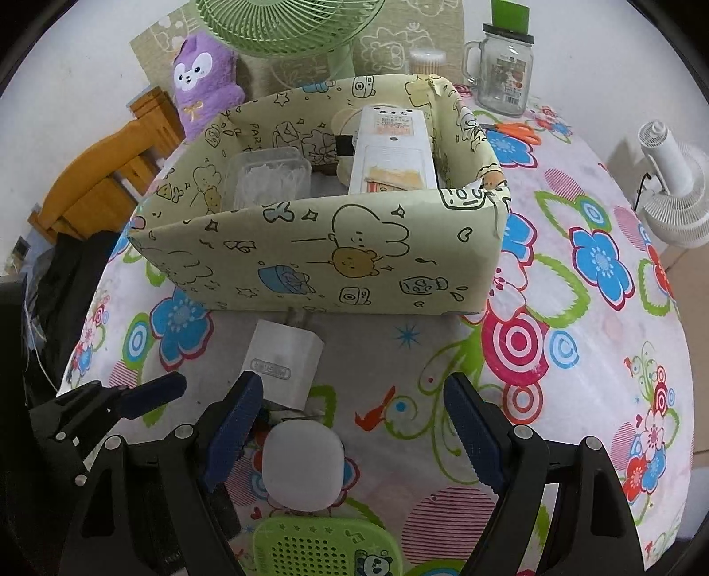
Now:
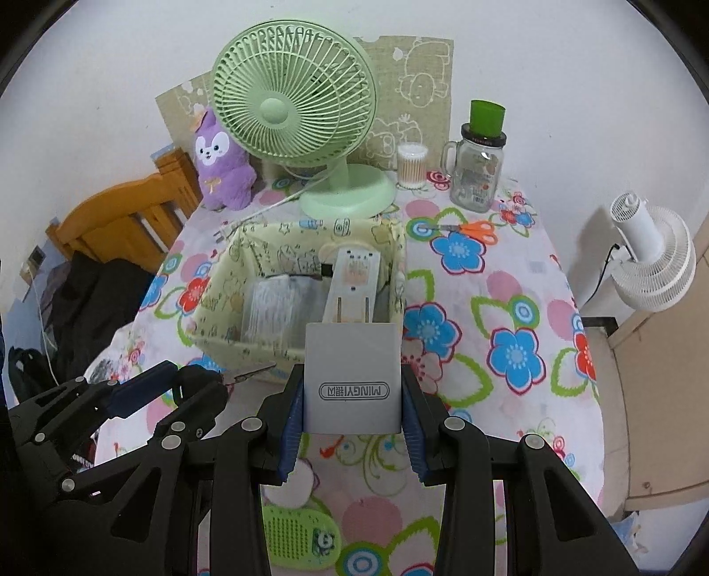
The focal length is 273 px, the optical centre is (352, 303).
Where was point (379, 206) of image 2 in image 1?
hidden
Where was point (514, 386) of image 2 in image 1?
[609, 298]
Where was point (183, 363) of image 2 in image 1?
[150, 307]
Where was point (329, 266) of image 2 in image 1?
[348, 138]
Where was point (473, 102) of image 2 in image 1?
[493, 1]
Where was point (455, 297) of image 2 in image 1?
[515, 189]
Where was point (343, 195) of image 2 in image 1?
hidden
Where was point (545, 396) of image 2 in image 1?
[640, 314]
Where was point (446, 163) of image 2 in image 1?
[467, 67]
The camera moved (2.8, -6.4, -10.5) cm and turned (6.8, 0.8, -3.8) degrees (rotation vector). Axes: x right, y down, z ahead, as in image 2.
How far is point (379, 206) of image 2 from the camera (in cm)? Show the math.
In image 1: hidden, so can't triangulate
Depth ≈ 43.1 cm
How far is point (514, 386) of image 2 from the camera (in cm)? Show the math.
In image 1: (609, 298)
Lens distortion: too large to triangulate
Depth ≈ 25.5 cm
